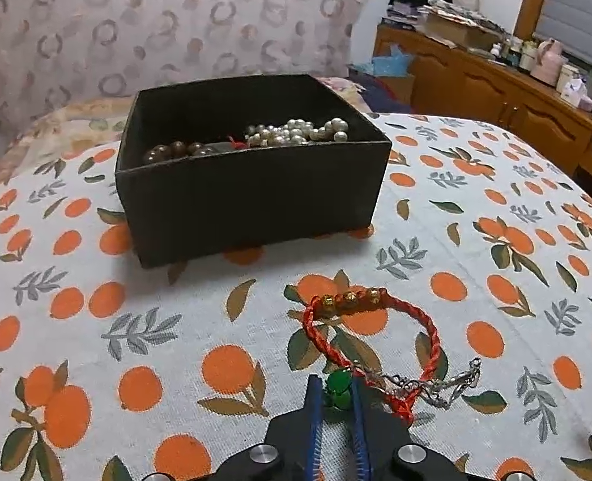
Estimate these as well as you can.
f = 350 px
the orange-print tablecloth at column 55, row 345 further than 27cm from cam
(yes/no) No.
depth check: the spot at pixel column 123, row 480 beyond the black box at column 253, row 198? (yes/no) No.
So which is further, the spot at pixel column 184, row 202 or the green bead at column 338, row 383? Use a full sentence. Of the spot at pixel column 184, row 202 and the green bead at column 338, row 383, the more remote from the camera is the spot at pixel column 184, row 202.
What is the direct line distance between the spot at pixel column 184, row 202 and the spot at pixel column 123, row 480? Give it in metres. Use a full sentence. distance from the spot at pixel column 184, row 202 to the spot at pixel column 123, row 480 is roughly 0.116m
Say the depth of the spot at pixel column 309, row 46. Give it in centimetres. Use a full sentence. The depth of the spot at pixel column 309, row 46 is 191.1cm.
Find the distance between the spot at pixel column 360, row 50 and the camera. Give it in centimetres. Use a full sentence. In camera coordinates, the spot at pixel column 360, row 50 has a depth of 204.2cm.
